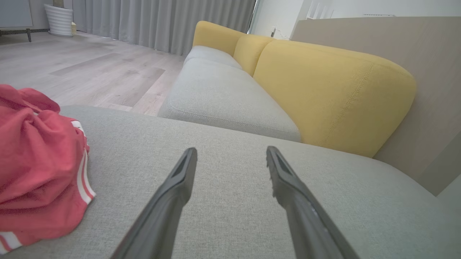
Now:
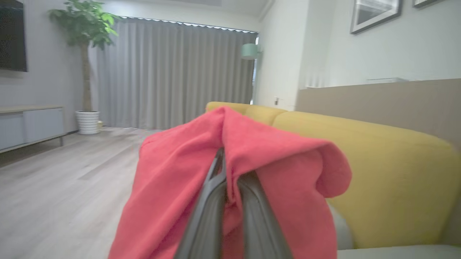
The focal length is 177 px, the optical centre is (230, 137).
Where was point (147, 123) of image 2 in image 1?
[128, 35]
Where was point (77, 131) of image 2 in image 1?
[48, 29]
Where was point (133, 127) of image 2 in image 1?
[112, 38]
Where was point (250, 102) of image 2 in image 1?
[246, 31]
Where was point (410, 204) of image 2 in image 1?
[355, 118]
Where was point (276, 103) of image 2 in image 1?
[272, 34]
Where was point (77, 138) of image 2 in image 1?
[48, 37]
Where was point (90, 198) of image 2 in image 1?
[63, 91]
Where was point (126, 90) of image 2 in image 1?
out of view
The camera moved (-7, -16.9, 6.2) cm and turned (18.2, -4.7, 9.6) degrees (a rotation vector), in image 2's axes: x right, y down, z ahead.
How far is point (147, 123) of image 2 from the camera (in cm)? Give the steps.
In image 1: (128, 35)
Lens distortion: small
Corrected for the turn = (128, 35) rotated by (-18.2, 4.7, -9.6) degrees = (147, 117)
Parallax in y = 117 - 123 = -6 px, too small to triangulate
Depth by eye ~ 359.8 cm
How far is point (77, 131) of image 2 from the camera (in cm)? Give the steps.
In image 1: (48, 29)
Lens distortion: too large to triangulate
Depth by eye ~ 281.6 cm
